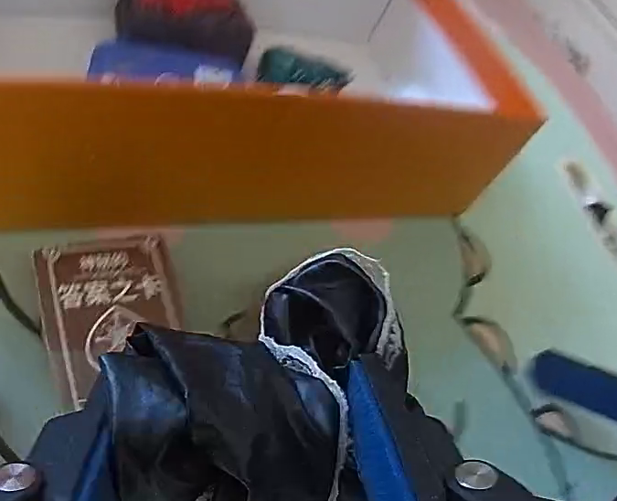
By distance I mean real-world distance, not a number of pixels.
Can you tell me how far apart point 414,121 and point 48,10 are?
16.9 cm

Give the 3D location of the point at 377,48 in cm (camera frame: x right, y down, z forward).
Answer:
(4.0, -10.9, 29.1)

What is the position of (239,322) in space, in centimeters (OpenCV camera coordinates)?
(-2.2, 2.3, 18.0)

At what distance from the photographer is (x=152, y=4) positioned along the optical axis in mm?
211

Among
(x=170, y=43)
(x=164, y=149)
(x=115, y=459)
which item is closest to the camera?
(x=115, y=459)

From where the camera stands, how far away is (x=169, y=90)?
13.6 cm

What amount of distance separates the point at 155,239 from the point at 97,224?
0.083 ft

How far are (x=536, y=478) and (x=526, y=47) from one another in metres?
0.72

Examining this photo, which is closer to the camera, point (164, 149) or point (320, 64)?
point (164, 149)

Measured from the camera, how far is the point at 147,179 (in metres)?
0.17

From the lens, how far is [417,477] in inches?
3.23

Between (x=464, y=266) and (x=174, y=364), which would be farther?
(x=464, y=266)

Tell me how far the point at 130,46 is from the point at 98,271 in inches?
3.99

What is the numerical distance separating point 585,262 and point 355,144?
0.569 feet

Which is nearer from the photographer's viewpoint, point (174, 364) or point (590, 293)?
point (174, 364)

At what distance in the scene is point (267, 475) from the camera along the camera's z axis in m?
0.10

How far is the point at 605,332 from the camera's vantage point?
0.844ft

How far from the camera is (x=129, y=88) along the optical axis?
13.0 centimetres

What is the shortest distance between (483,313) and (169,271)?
0.437 feet

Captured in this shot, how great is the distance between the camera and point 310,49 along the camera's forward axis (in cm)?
27.9

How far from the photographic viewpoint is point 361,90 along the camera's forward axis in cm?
27.4

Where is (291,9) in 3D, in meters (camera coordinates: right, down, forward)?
(-0.007, -0.122, 0.268)

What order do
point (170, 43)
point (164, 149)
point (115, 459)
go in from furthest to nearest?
point (170, 43)
point (164, 149)
point (115, 459)
